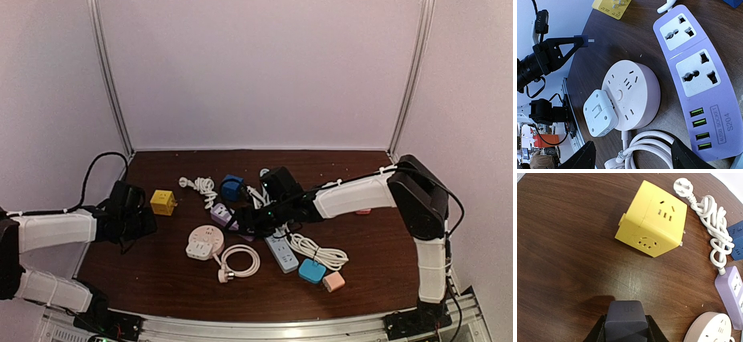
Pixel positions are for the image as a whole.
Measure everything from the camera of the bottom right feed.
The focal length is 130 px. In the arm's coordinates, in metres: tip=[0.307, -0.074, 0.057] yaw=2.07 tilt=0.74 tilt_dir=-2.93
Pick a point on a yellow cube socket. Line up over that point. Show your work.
Yellow cube socket: pixel (652, 219)
Going straight down, the gripper lands at: (626, 321)
Gap right in the picture ≈ 0.021 m
Gap up in the picture ≈ 0.088 m
Picture right, in the arm's axes = (cos(yaw), sin(yaw)) = (cos(2.07), sin(2.07)) = (-0.479, 0.878)
Picture up, in the arm's axes = (-sin(yaw), cos(yaw)) = (-0.878, -0.479)
Move = gap right · picture right + gap up · picture up = 0.021 · (-0.479, 0.878) + 0.088 · (-0.878, -0.479) = (-0.087, -0.024) m
Goal = tip + move = (0.307, -0.074) + (-0.087, -0.024) = (0.220, -0.098) m
Length of the move = √((-0.087)² + (-0.024)²) = 0.090 m
Lined up already (within 0.02 m)? 0.090 ≥ 0.02, so no
